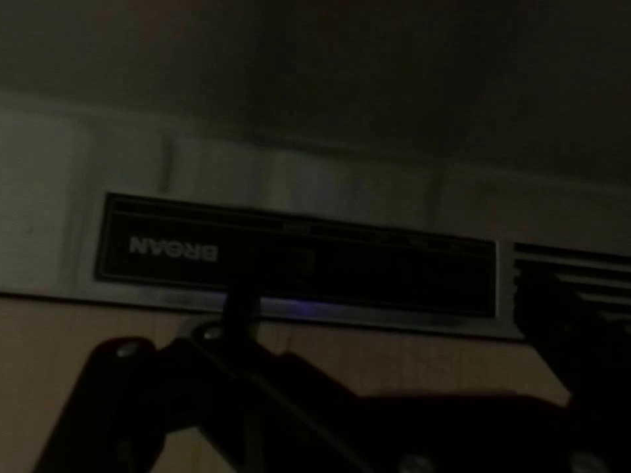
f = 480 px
distance from point (25, 187) to the dark control strip @ (448, 275) (inches) ... 6.0
camera-nearest of point (25, 187) and the dark control strip @ (448, 275) ... point (25, 187)
point (87, 319) observed depth (inches) ... 6.2
lens-to-point (623, 113) distance (inches) ... 6.3
